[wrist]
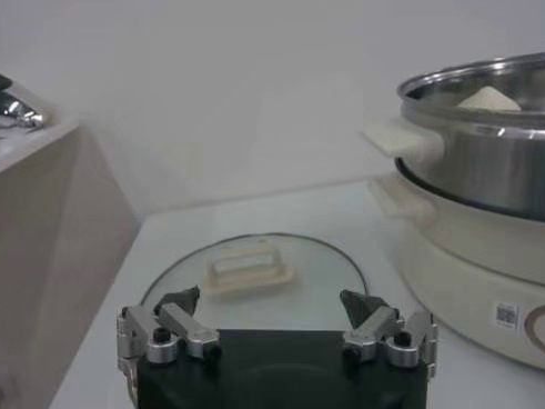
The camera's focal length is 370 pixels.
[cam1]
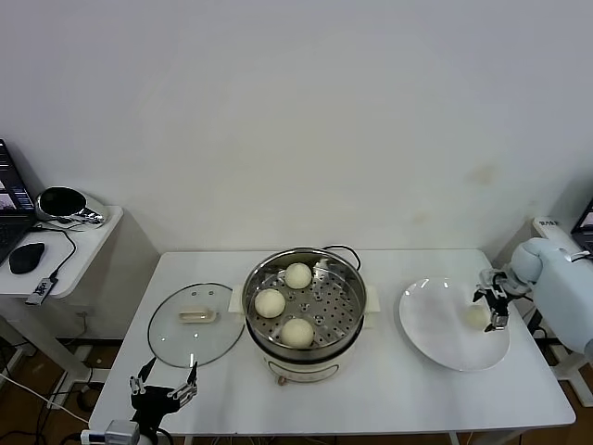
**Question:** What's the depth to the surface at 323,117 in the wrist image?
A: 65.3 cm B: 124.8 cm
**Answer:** A

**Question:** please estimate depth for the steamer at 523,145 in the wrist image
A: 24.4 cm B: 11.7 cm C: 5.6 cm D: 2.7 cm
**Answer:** A

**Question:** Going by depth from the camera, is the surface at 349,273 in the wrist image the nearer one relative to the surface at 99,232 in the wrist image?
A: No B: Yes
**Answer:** B

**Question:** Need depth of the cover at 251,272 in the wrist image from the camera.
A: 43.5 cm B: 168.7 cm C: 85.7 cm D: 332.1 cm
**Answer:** A

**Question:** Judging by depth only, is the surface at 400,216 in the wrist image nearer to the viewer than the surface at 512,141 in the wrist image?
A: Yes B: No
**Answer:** B

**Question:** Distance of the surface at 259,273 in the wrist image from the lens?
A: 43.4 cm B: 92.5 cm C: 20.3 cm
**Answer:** A

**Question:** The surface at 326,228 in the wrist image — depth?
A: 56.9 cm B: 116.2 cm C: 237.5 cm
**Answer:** A

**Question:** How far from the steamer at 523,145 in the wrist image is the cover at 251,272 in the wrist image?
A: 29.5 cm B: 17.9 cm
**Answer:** A

